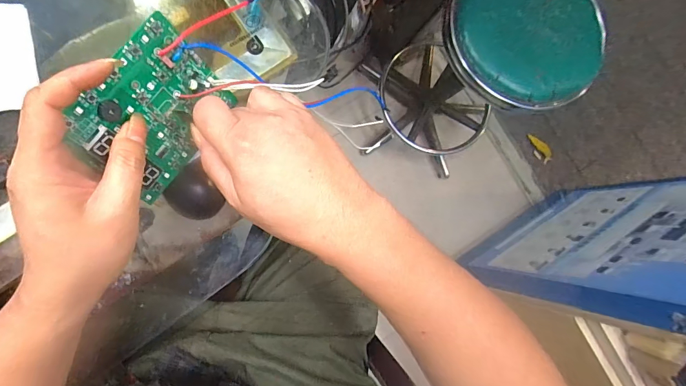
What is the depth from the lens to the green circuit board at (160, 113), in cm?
26.8
